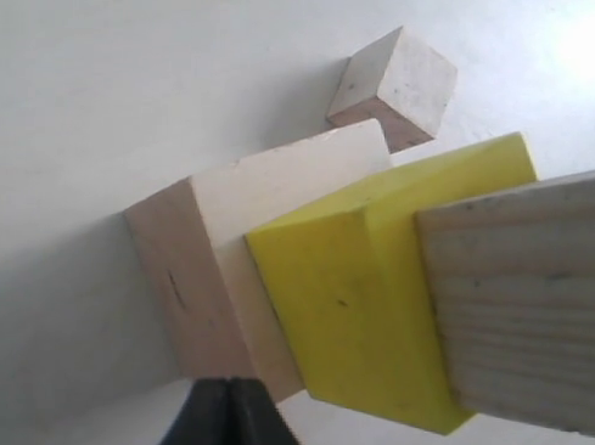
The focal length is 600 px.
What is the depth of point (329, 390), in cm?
18.2
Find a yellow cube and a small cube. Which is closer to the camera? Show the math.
Yellow cube: pixel (340, 262), depth ≈ 15.0 cm
Small cube: pixel (398, 82), depth ≈ 27.5 cm
Depths: 15.0 < 27.5
Answer: yellow cube
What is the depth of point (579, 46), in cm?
38.8
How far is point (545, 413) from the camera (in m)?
0.120
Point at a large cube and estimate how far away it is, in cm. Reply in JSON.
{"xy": [190, 227], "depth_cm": 19.6}
